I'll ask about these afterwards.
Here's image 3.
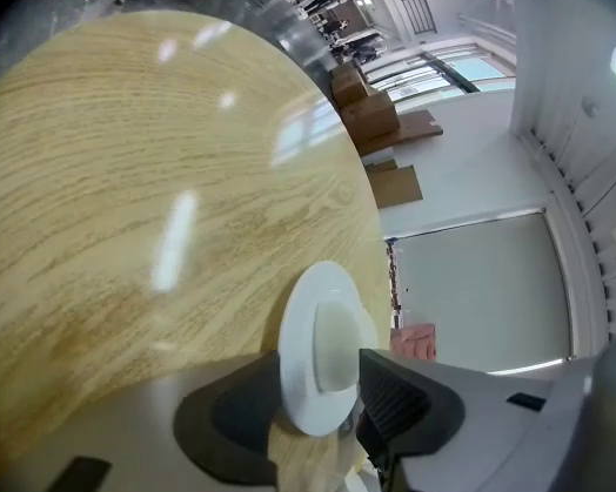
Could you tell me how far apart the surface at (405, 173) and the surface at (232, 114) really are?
Approximately 8.6 ft.
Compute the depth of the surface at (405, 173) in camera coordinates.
It's roughly 7.0 ft from the lens.
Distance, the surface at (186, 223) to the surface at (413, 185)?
My estimate is 8.3 ft.
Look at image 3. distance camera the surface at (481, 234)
About 5.0 ft.
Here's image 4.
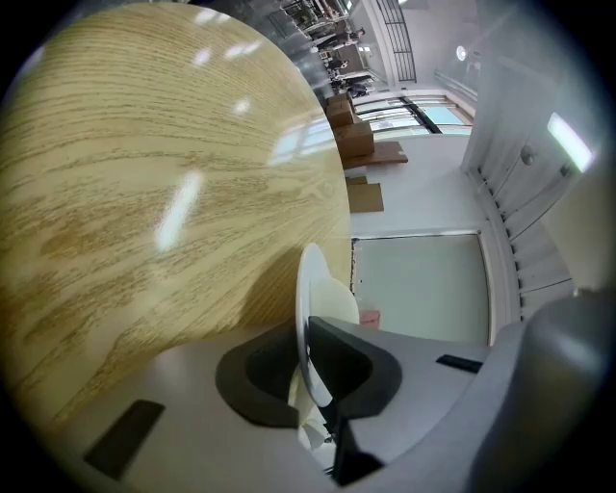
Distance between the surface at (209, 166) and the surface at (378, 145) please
Somewhere around 10.6 ft.
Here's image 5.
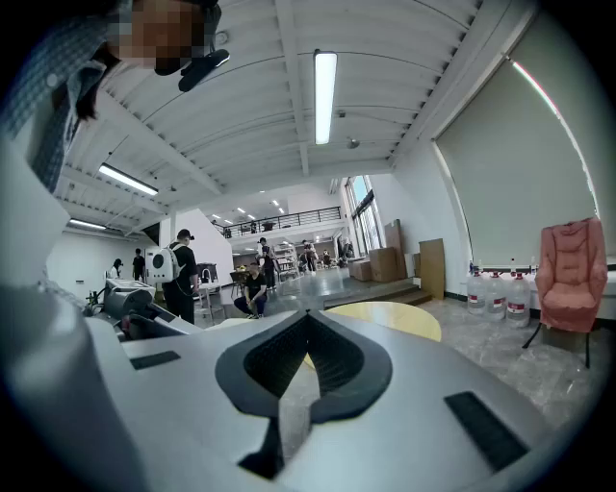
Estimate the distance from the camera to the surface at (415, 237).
The camera is 8.2 ft from the surface at (415, 237).
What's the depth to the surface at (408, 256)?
Depth: 8.6 ft.
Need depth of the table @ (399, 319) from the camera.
Depth: 1.7 ft.
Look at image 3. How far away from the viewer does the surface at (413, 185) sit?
Somewhere near 6.6 ft.
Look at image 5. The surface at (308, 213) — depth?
Depth: 17.2 ft.
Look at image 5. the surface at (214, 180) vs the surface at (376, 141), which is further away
The surface at (214, 180), I'd say.
